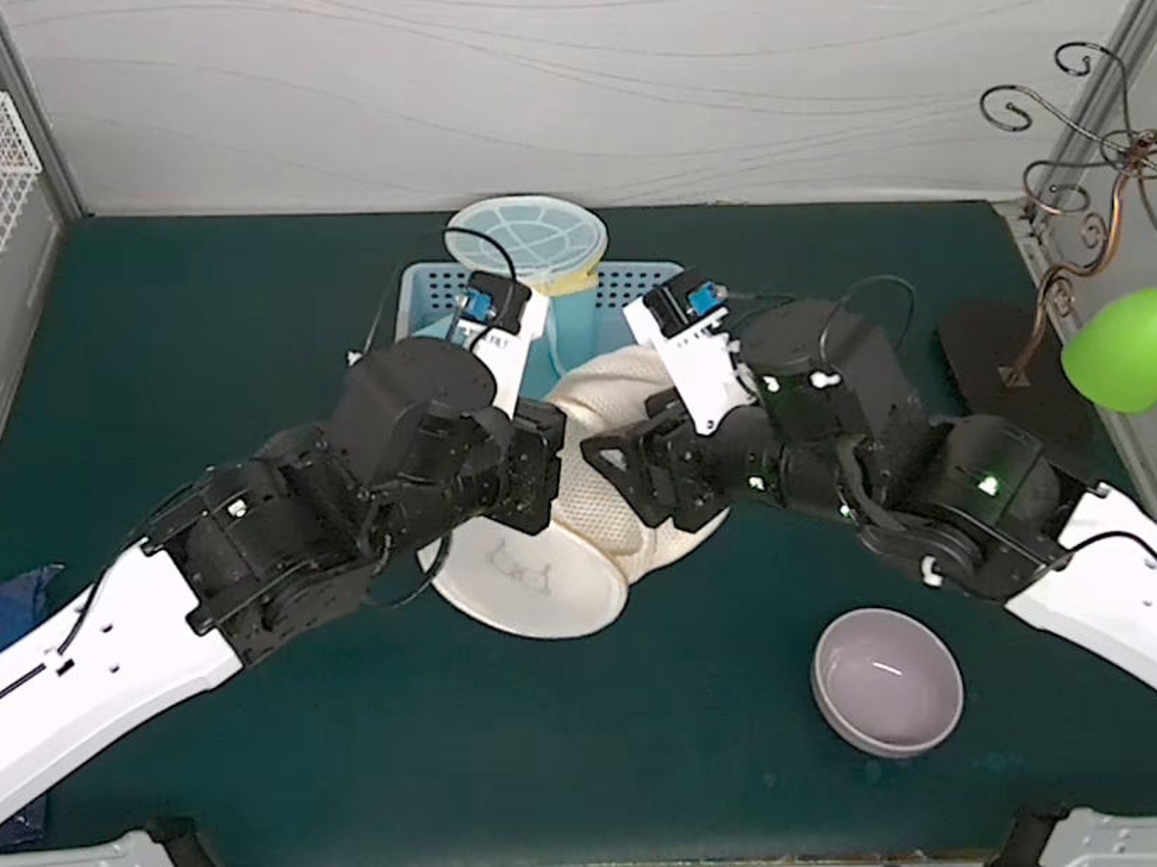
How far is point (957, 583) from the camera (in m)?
0.472
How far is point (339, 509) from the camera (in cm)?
50.3
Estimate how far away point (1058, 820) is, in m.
0.665
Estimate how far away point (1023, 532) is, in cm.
47.1
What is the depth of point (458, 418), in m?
0.489
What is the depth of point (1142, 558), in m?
0.464
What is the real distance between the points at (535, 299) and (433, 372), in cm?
11.9
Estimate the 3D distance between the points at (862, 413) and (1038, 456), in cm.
8.8
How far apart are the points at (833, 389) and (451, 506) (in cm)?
19.6
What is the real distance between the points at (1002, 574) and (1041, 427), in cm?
63.8
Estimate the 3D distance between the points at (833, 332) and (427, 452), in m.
0.202
